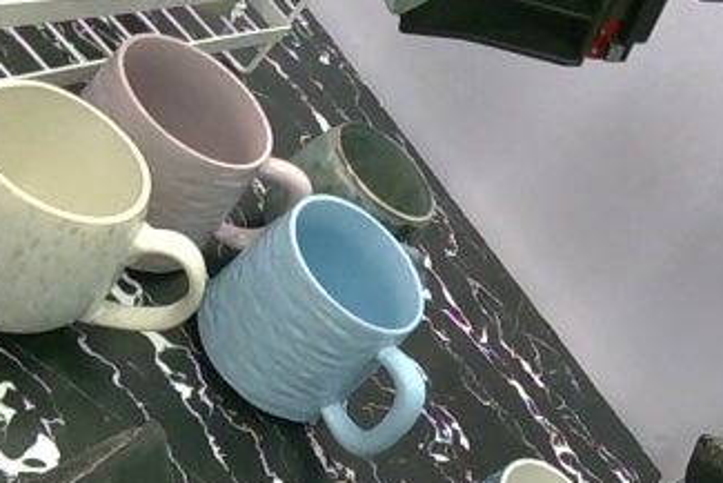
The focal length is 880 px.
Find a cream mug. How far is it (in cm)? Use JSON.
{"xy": [16, 225], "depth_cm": 33.3}
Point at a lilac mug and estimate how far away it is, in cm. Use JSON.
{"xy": [199, 190], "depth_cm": 43.4}
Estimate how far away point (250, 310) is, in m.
0.447
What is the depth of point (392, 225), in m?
0.522
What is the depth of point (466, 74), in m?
0.787
